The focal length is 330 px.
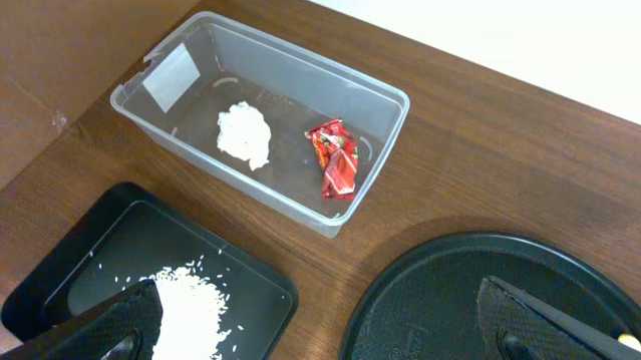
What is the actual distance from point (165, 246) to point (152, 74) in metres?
0.216

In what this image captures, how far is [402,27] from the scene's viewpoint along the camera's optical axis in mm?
552

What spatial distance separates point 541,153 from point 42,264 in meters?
0.642

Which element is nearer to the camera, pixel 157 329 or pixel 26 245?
pixel 157 329

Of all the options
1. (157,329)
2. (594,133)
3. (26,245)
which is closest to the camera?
(157,329)

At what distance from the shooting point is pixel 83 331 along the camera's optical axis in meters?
0.066

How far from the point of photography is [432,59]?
0.536 meters

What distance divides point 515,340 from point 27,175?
1.909 ft

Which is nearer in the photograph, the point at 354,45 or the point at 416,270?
the point at 416,270

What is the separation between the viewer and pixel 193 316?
0.364 m

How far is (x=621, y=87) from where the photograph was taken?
1.483ft

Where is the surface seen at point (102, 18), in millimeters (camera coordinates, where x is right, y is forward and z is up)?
(-307, 456, 228)

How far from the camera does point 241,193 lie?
433mm

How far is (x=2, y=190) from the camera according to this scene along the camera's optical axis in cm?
43.6

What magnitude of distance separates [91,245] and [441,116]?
500 millimetres

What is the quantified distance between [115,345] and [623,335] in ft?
1.605

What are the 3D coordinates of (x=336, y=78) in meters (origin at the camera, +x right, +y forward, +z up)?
(0.021, 0.417, 0.129)

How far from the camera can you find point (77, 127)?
0.479 metres

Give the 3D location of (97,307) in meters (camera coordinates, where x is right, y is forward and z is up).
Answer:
(-0.052, 0.075, -0.030)

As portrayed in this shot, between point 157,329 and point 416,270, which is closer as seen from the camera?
point 157,329

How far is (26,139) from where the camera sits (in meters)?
0.435

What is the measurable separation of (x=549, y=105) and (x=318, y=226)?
40.9 cm

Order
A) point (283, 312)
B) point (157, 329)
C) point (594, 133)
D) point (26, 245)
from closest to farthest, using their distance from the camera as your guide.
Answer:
1. point (157, 329)
2. point (283, 312)
3. point (26, 245)
4. point (594, 133)
